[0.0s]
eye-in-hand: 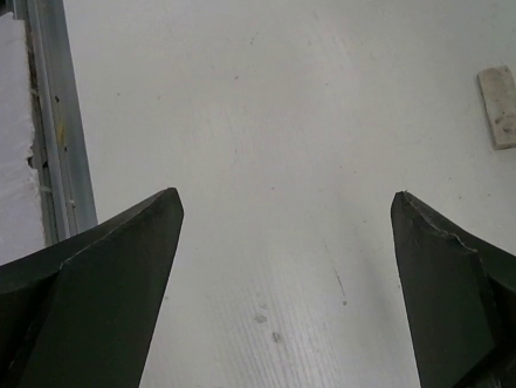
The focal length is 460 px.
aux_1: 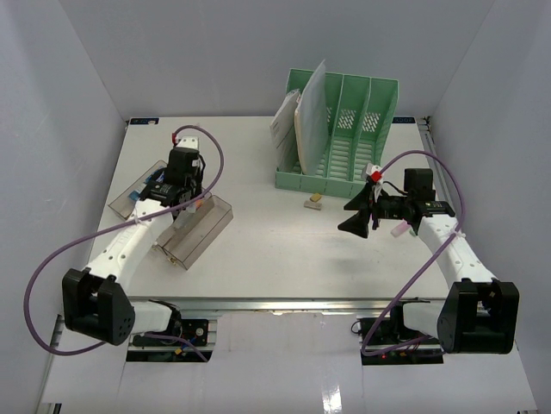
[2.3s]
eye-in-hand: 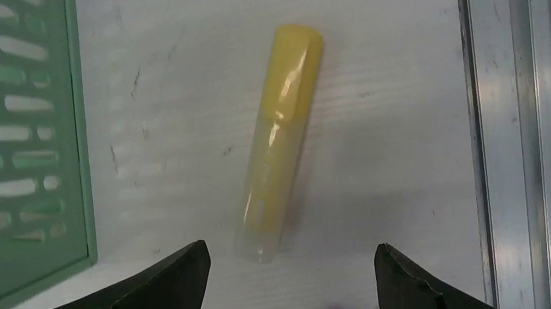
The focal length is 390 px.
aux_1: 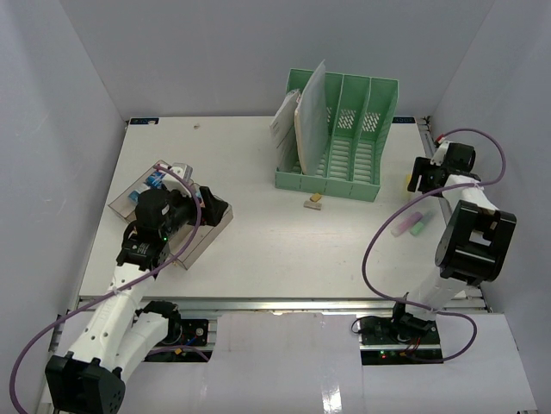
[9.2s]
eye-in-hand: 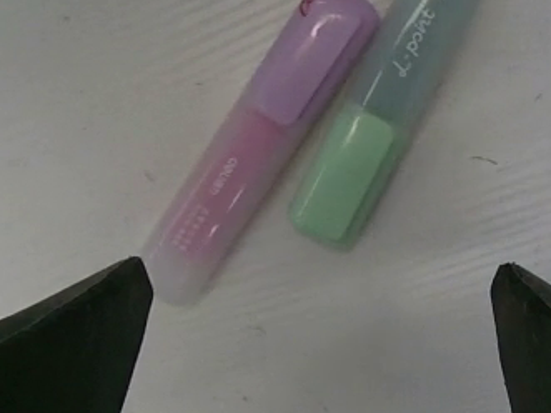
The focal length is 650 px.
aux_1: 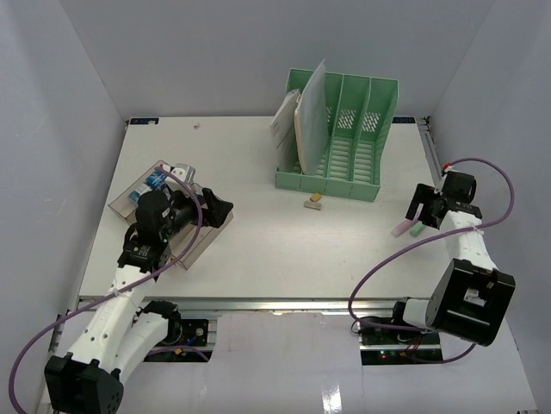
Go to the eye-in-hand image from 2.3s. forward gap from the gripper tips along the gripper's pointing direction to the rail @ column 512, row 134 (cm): 7.7
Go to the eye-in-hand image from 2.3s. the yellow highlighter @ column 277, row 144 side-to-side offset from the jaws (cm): 0.9 to the left
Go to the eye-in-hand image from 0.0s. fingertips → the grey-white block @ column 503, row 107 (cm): 20.2
